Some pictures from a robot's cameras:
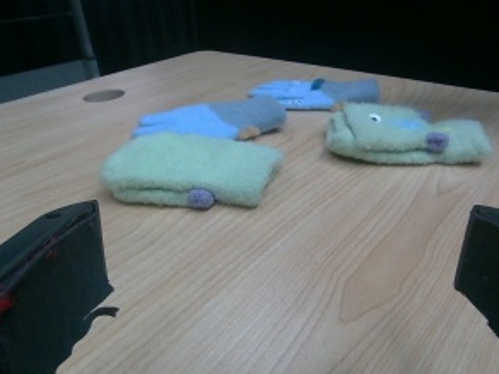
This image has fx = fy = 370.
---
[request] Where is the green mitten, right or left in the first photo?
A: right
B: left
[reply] A: right
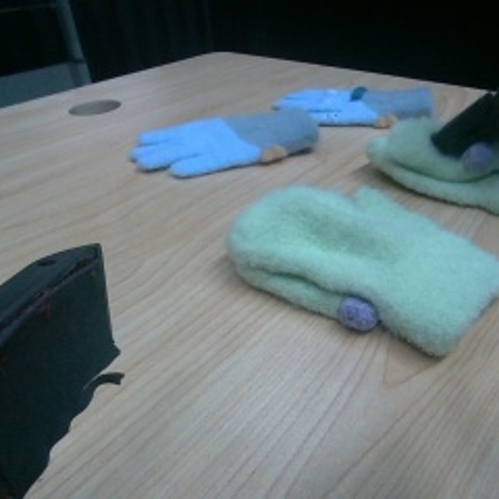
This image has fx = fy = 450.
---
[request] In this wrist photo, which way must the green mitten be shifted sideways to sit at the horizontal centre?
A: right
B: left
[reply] B: left
